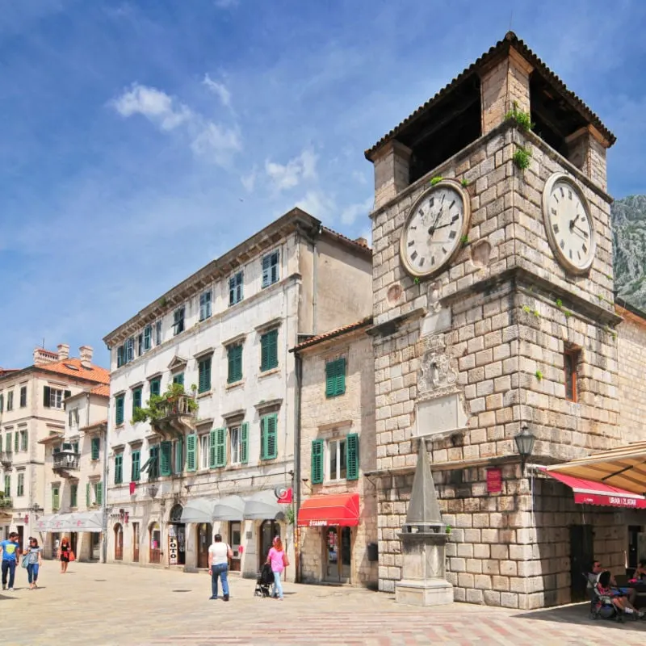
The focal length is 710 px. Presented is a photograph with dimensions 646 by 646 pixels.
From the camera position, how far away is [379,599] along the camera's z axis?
1689 centimetres

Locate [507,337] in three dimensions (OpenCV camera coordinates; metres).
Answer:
(4.14, 0.32, 15.90)

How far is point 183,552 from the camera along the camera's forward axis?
31250 millimetres

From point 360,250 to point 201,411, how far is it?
951 centimetres

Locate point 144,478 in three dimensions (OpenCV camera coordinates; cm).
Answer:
(-860, 747, 3406)

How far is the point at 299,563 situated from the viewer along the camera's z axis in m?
22.9

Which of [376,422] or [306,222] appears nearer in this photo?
[376,422]

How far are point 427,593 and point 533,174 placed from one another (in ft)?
32.8

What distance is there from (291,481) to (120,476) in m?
16.1

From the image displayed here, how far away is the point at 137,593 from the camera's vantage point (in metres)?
20.5

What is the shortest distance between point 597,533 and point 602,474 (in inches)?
104

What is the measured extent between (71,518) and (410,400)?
89.7ft

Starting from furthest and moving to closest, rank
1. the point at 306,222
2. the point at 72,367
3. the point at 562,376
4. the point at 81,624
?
1. the point at 72,367
2. the point at 306,222
3. the point at 562,376
4. the point at 81,624

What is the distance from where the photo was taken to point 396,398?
1877 cm

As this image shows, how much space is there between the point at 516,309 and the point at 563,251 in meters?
2.76

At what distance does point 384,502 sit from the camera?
18.7m

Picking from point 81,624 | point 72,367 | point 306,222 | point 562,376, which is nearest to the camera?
point 81,624

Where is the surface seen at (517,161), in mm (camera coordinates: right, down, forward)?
(4578, -3798, 16703)

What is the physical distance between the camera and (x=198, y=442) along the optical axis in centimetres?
2984

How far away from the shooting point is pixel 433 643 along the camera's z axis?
10.8 metres

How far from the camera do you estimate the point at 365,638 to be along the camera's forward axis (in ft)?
37.2
